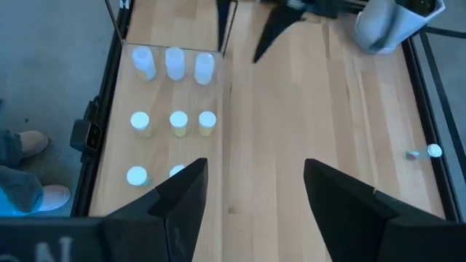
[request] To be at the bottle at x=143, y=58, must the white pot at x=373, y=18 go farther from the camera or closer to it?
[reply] closer
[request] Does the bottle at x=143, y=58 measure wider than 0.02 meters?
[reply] yes
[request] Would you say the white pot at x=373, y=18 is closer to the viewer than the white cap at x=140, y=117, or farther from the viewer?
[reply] farther
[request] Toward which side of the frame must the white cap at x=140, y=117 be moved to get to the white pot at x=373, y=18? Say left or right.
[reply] right
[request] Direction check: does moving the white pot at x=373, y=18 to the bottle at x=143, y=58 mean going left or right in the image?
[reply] left
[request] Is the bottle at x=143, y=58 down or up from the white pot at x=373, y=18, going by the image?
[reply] down
